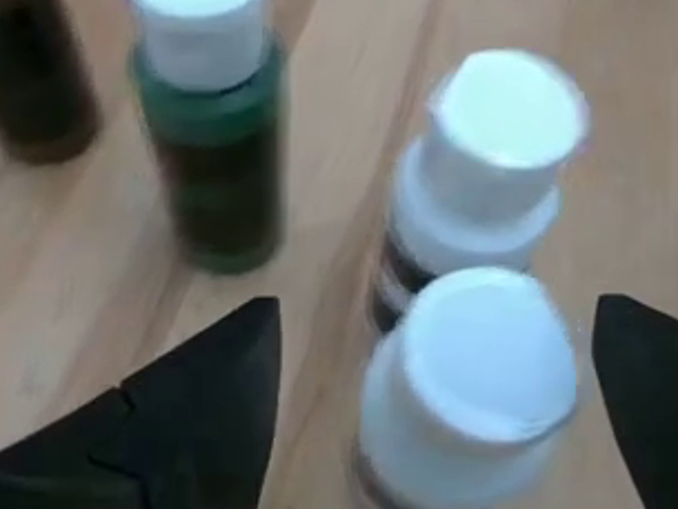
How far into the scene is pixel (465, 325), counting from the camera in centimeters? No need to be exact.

10 centimetres

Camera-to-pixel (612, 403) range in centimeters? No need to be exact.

10 centimetres

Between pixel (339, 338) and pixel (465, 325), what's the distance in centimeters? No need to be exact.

10 centimetres

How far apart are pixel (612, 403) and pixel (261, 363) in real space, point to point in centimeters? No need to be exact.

5 centimetres

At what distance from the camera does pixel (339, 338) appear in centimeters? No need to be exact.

21 centimetres

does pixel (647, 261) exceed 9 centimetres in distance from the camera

Yes

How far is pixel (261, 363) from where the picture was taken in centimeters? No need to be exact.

9 centimetres

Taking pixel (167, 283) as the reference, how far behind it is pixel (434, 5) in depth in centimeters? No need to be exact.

6 centimetres

